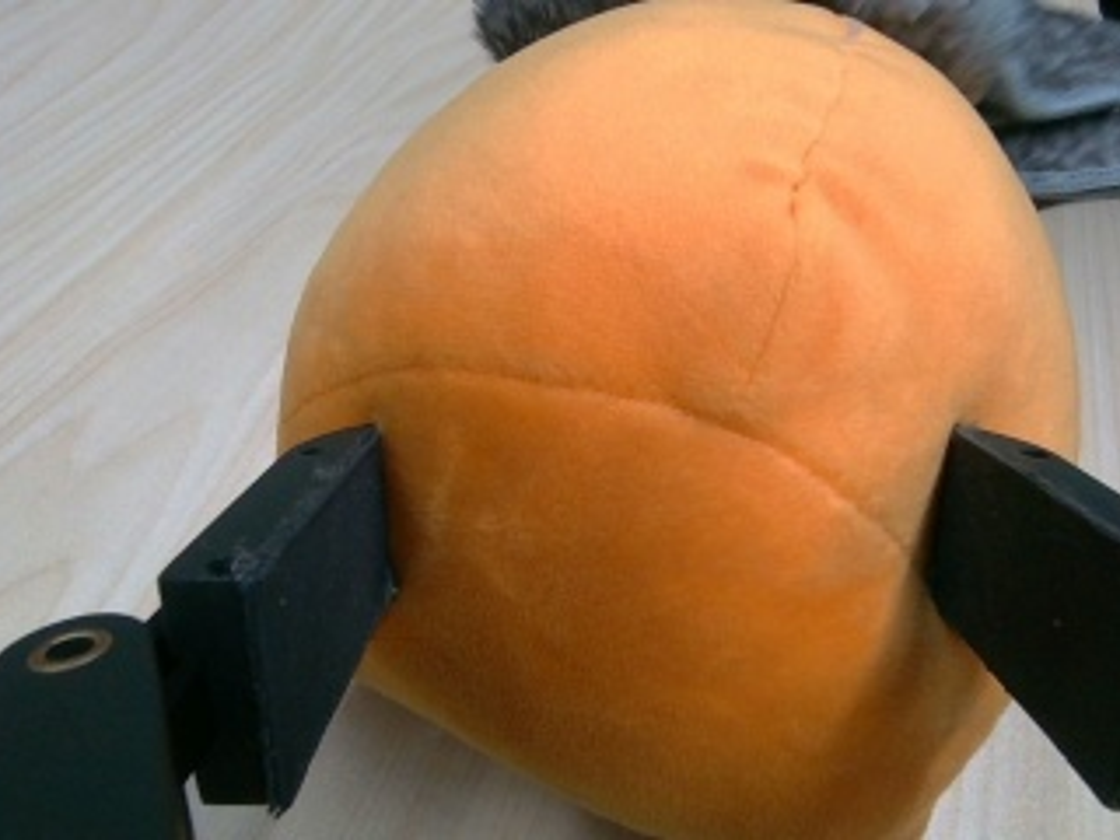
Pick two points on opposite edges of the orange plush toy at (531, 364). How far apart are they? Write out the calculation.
True span: about 8.1 cm
Opposite edges: (302, 302), (936, 476)
Apparent span = sqrt((936 - 302)^2 + (476 - 302)^2) = 657 px
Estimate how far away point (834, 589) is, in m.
0.08
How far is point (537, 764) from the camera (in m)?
0.10
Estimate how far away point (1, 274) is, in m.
0.20
